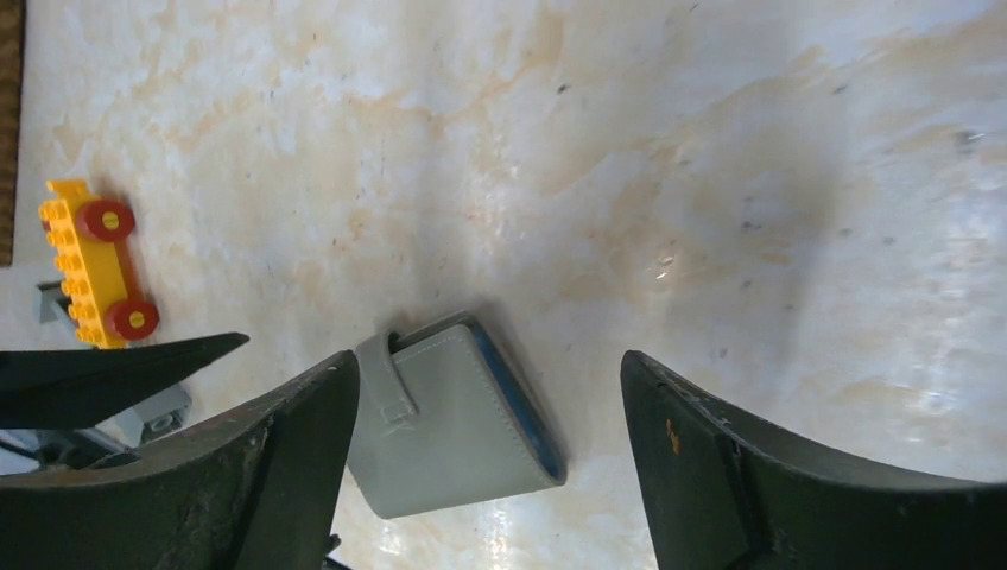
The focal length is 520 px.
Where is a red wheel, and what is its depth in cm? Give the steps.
Pixel: (106, 222)
Opposite edges: (105, 200), (105, 241)
Size in the image = 241 − 200 = 41 px
Real size ≈ 2.5 cm
Distance from the camera = focal length × real size ÷ size in the image = 520 × 2.5 ÷ 41 = 31.7 cm
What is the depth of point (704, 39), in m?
0.146
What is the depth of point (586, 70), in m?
0.165
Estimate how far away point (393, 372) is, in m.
0.210
